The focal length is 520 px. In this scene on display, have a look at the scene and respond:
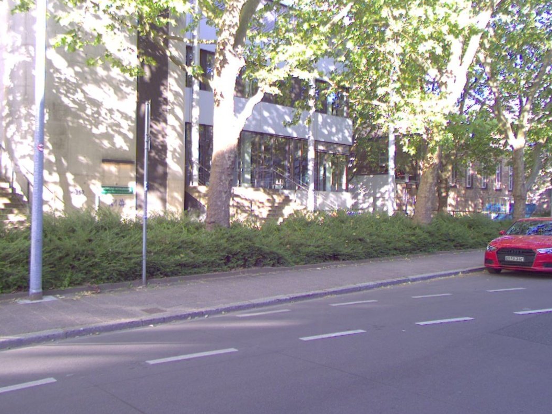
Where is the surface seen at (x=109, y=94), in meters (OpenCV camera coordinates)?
(-5.72, -3.75, 17.31)

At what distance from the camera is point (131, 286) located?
891 cm

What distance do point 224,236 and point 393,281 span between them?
3.71m

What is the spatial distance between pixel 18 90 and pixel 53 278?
991 cm

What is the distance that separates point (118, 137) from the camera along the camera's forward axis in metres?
17.6

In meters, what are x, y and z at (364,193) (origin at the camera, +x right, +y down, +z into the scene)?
(7.48, -1.14, 45.74)

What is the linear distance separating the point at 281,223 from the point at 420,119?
5.07m

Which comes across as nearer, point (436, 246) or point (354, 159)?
point (436, 246)

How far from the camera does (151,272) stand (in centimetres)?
957

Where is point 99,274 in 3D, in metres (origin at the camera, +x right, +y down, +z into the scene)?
(-3.06, 1.13, 8.73)

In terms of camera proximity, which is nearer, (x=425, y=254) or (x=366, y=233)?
(x=366, y=233)

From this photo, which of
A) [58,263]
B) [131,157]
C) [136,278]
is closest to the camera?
[58,263]

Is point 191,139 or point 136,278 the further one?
point 191,139

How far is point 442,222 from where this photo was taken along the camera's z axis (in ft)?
59.6

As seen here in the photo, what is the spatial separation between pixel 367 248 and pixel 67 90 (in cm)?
1051

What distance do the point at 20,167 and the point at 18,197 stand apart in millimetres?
972

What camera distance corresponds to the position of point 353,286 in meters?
10.4

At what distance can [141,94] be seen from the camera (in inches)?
719

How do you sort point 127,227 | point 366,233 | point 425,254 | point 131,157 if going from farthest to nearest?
point 131,157, point 425,254, point 366,233, point 127,227

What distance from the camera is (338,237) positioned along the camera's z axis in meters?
13.9

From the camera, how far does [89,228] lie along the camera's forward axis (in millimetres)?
8764

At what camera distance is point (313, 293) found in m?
9.52

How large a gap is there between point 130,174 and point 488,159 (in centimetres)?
3871
